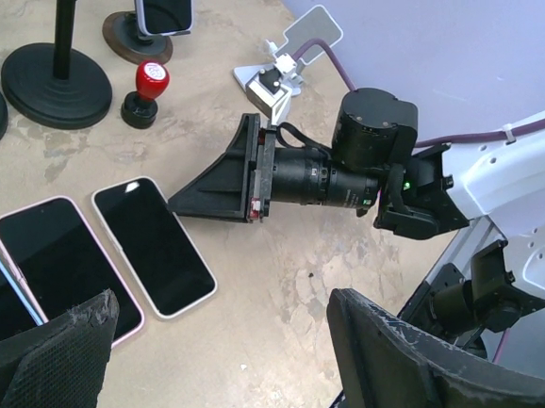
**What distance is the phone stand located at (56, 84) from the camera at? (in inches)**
Around 17.0 inches

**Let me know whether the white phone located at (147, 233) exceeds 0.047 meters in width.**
Yes

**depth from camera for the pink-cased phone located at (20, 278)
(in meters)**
Around 0.339 meters

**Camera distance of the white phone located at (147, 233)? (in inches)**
Around 16.4 inches

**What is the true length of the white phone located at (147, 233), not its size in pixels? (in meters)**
Around 0.149 meters

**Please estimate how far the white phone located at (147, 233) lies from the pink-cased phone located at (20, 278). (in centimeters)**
Around 12.4 centimeters

